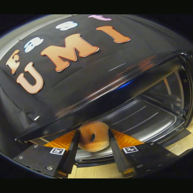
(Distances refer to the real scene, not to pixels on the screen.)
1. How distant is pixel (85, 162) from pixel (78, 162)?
0.9 in
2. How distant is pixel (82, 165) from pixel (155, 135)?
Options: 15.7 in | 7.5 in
7.5 in
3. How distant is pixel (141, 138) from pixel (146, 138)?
0.4 in
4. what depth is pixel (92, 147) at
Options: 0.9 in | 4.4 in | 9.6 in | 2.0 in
4.4 in
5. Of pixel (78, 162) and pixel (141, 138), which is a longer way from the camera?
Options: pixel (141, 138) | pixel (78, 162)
pixel (78, 162)
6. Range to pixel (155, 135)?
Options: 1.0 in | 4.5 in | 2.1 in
4.5 in
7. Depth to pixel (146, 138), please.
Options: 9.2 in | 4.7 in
4.7 in
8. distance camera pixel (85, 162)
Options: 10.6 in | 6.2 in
6.2 in
